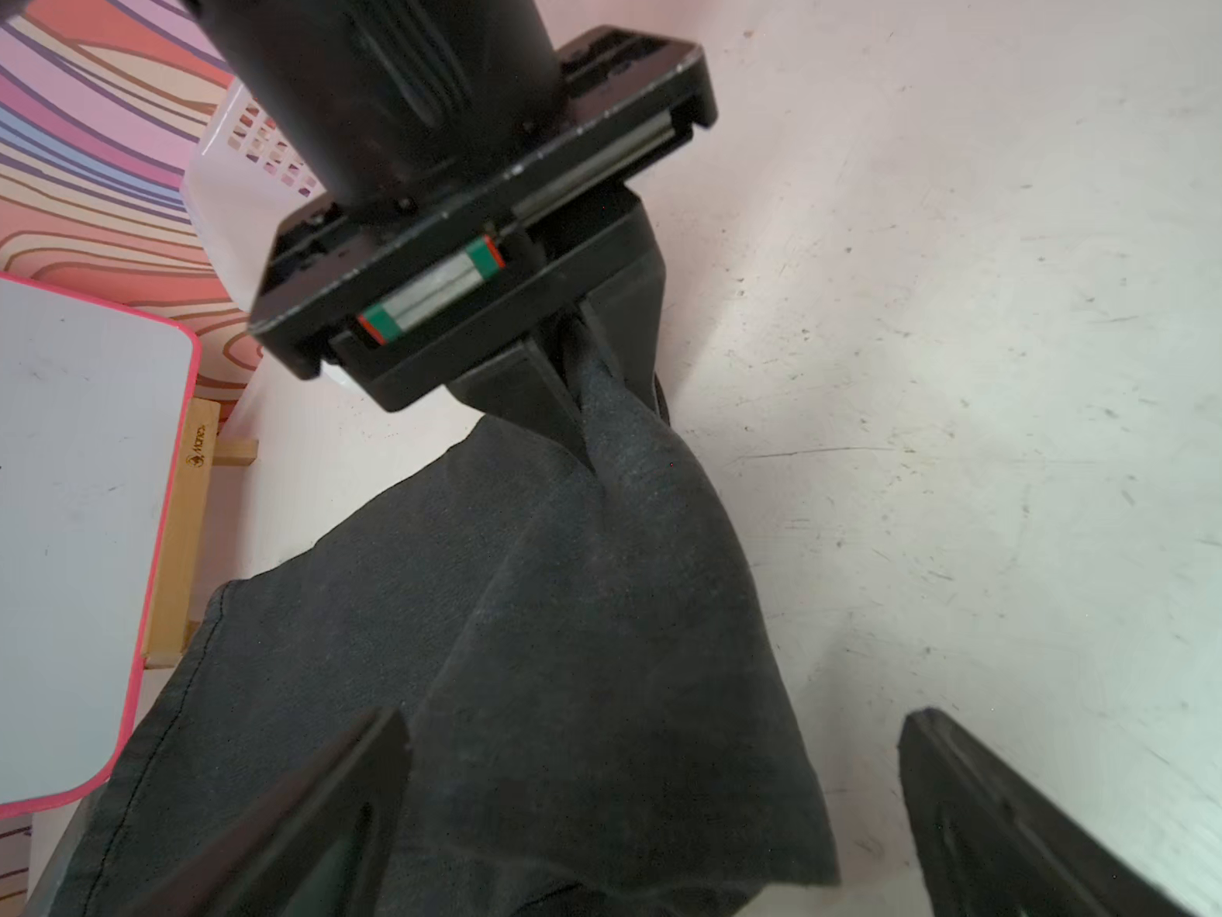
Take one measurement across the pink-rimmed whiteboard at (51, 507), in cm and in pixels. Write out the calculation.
True size ≈ 34.2 cm
Edge pixels: (51, 289), (51, 806)
Size in pixels = 806 - 289 = 517 px
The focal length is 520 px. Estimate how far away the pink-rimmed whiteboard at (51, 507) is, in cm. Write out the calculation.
Depth = focal length × true size / size in pixels = 520 × 34.2 / 517 = 34.4 cm
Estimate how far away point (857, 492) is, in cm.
17.1
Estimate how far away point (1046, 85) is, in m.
0.177
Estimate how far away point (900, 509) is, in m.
0.163
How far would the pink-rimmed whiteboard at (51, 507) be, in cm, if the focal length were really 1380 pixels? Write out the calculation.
Depth = focal length × true size / size in pixels = 1380 × 34.2 / 517 = 91.3 cm
